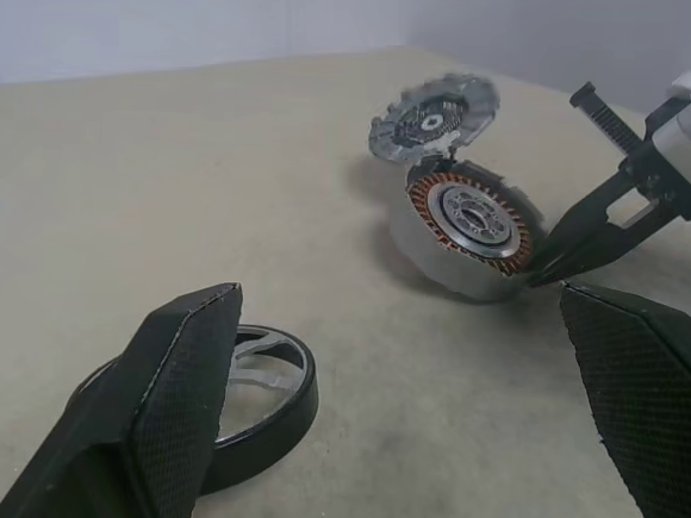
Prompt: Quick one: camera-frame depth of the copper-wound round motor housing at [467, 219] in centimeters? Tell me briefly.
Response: Somewhere near 24.8 centimetres.

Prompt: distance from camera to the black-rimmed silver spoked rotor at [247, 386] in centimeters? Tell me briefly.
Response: Roughly 17.9 centimetres.

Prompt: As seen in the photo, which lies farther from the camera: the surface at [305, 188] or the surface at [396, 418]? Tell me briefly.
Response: Farther: the surface at [305, 188]

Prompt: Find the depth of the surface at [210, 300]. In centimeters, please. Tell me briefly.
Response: The camera is 8.5 centimetres from the surface at [210, 300].

